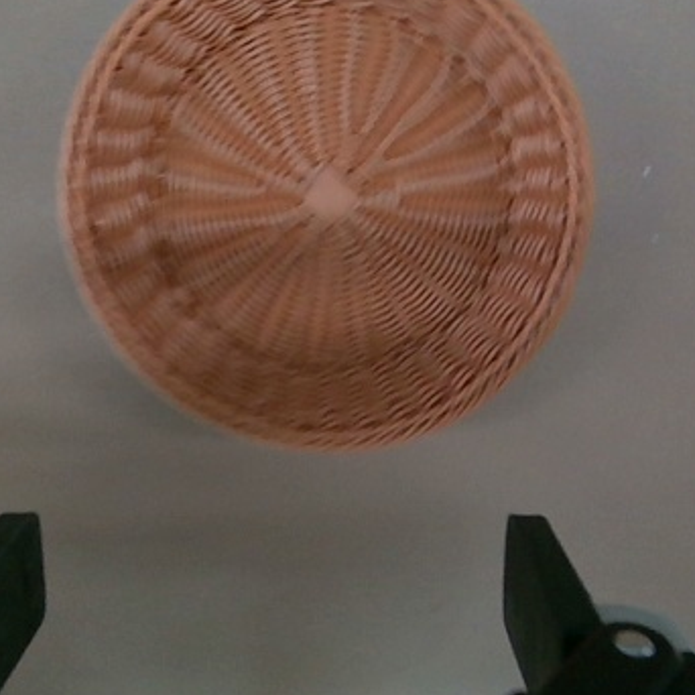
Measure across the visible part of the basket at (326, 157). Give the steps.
Physical size ≈ 28.9 cm
Edges: (64, 185), (590, 185)
Size in pixels = 590 - 64 = 526 px
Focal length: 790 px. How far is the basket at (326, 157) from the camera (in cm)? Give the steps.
Depth = focal length * physical size / size in pixels = 790 * 28.9 / 526 = 43.4 cm
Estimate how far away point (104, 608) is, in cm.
56.1
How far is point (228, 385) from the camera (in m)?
0.477
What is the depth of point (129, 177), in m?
0.463
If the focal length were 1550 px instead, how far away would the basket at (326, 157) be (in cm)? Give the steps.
Depth = focal length * physical size / size in pixels = 1550 * 28.9 / 526 = 85.2 cm
